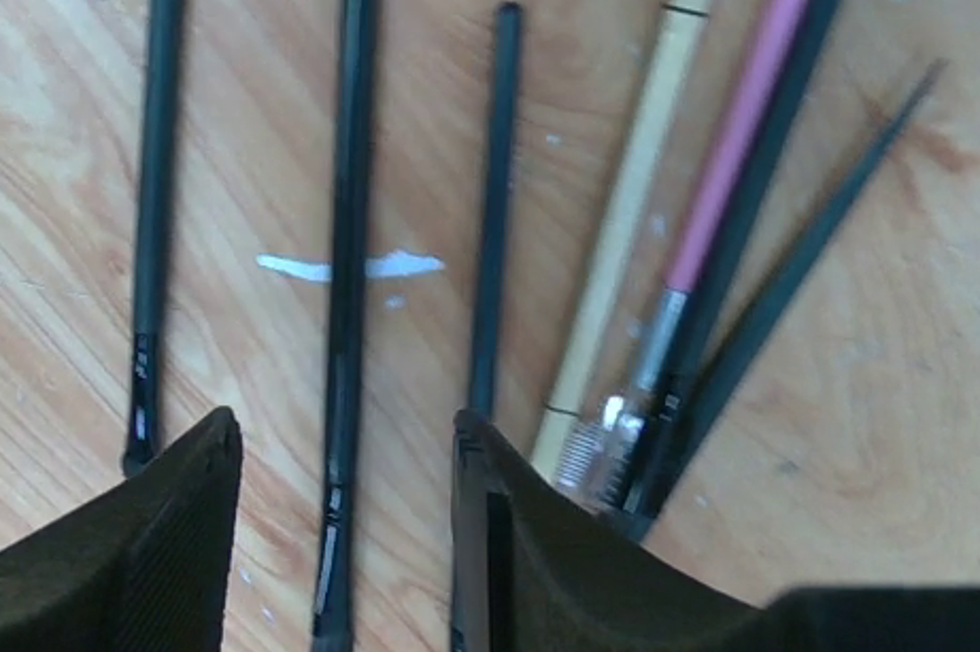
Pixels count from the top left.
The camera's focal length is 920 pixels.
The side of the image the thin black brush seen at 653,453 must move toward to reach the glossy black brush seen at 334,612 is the left.
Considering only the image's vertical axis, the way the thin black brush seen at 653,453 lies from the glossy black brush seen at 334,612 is up.
